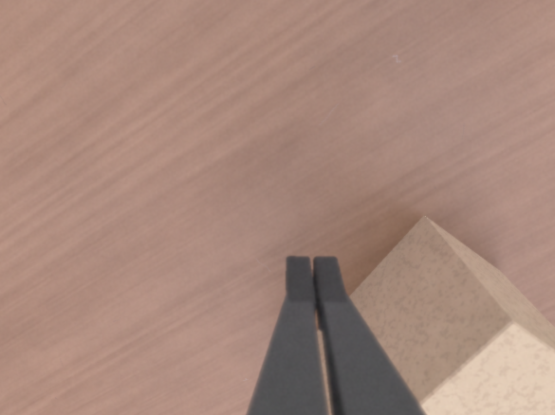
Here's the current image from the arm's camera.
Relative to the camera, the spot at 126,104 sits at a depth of 0.213 m.
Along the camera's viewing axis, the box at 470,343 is 0.154 m out.
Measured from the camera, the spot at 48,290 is 0.254 m away.
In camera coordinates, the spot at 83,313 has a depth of 0.260 m.
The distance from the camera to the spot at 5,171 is 0.226 m.
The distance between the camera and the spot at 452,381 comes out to 0.154 m.
